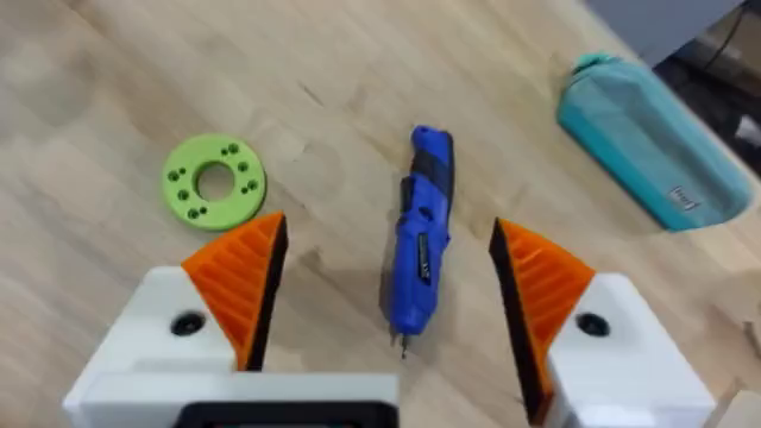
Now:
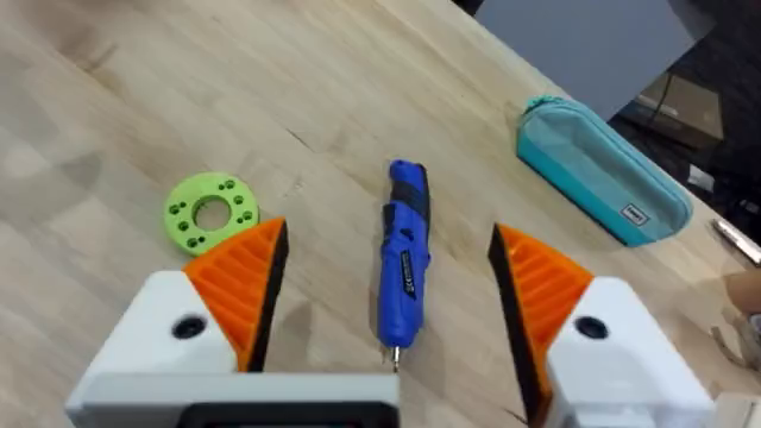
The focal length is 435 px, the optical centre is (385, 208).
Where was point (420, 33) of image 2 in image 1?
out of view
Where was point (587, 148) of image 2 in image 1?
[642, 123]
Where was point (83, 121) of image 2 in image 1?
[71, 69]
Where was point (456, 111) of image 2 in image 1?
[492, 66]
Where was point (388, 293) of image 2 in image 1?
[401, 277]
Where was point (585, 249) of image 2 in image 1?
[621, 230]
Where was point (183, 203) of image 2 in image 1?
[183, 170]
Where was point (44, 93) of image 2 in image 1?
[25, 33]
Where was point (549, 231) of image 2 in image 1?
[584, 209]
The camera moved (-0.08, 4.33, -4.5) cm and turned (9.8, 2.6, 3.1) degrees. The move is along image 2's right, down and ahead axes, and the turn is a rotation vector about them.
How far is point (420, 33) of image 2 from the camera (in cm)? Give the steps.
Match in image 1: out of view, so can't triangulate
Depth ≈ 55.8 cm
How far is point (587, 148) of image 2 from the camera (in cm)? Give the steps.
Match in image 1: (642, 123)
Lens distortion: small
With the camera's turn undone = (642, 123) rotated by (-9.8, -2.6, -3.1) degrees = (608, 187)
Shift in y = 187 − 148 = 39 px
Pixels from centre = 187 − 208 = -21 px
Depth = (focal length × move down − pixels from centre × move ahead) / shift = (435 × 4.33 − (-21) × (-4.5)) / 39 = (1883.55 − 94.5) / 39 = 1789.05 / 39 = 45.9 cm
